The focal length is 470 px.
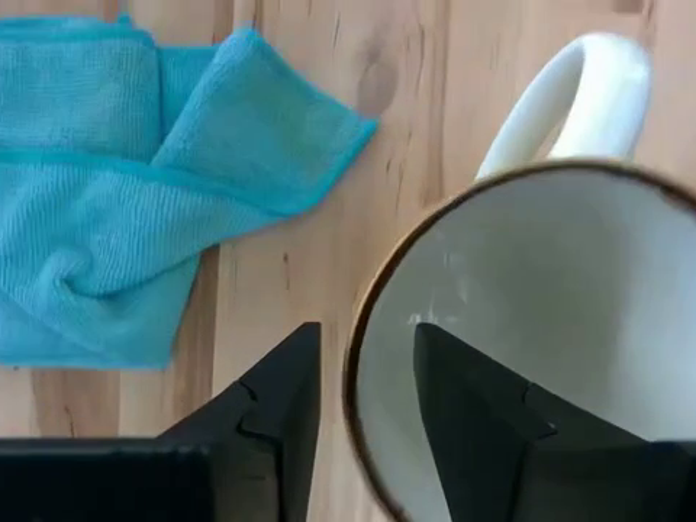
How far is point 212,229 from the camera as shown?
0.19 meters

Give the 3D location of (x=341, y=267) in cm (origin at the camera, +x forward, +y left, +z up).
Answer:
(21.7, 0.3, -0.3)

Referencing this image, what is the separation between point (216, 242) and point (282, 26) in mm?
102

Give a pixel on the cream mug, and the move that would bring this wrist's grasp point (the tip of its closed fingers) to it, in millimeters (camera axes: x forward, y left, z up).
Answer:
(590, 319), offset (17, -58, 4)

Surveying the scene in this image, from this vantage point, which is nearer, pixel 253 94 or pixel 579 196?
pixel 579 196

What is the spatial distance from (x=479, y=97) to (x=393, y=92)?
39 mm

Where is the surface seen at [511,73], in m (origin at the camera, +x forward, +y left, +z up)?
(0.212, -0.073, 0.084)

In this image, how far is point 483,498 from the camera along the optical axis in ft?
0.23

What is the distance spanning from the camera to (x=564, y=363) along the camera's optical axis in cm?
13.1

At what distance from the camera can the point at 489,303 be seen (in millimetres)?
126

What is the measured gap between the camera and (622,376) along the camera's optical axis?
0.13m

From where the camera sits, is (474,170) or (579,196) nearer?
(579,196)

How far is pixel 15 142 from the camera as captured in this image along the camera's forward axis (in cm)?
19.3

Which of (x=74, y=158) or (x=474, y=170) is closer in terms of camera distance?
(x=74, y=158)

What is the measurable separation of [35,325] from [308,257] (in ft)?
0.41

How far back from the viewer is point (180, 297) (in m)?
0.20

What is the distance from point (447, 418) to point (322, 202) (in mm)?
144

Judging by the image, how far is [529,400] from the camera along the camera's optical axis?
0.07 metres
